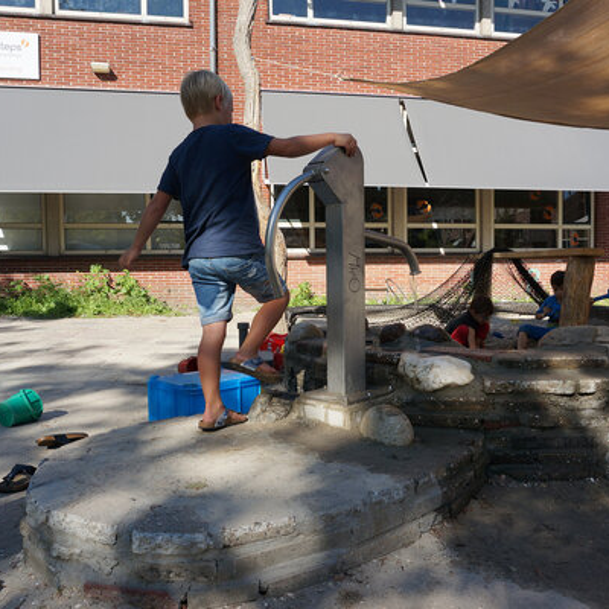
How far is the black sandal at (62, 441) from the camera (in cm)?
361.3
